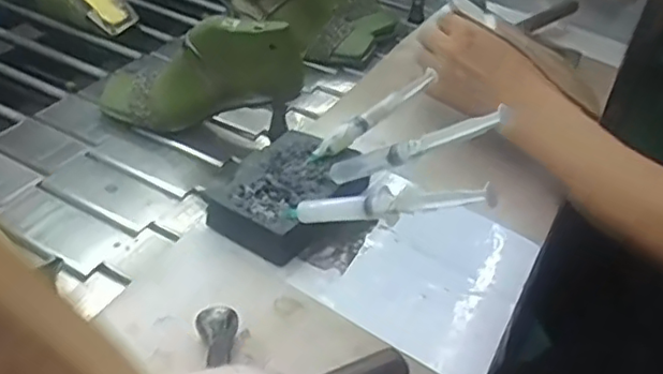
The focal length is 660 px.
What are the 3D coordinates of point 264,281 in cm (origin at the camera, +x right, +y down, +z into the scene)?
(-5.0, 7.0, 49.0)

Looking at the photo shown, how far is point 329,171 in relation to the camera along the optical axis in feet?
1.749

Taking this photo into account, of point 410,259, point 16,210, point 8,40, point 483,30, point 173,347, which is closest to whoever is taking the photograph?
point 173,347

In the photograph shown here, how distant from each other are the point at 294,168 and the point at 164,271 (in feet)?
0.444

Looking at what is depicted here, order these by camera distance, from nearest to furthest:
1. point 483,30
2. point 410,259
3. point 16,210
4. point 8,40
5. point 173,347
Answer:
point 173,347, point 410,259, point 16,210, point 483,30, point 8,40

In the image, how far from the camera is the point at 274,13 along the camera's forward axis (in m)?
0.884

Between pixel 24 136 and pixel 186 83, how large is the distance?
0.590ft

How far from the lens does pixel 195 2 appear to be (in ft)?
3.262

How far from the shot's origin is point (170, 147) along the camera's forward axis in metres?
0.712

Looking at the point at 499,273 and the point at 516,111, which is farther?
the point at 516,111

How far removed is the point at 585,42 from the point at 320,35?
367 millimetres

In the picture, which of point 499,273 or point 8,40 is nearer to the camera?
point 499,273

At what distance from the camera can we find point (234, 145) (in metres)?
0.747

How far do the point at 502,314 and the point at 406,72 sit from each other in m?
0.408

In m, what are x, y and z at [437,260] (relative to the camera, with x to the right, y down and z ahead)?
(0.085, 0.059, 0.530)

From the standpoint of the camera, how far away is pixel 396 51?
0.812 m

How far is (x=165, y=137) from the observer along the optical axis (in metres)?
0.717

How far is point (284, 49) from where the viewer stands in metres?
0.683

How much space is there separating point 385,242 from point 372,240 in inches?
0.42

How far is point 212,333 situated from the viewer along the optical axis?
424 mm

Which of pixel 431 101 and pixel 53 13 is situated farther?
pixel 53 13

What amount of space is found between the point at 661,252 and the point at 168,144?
488mm

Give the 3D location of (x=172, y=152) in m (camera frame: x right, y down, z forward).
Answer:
(-0.173, -0.037, 0.712)
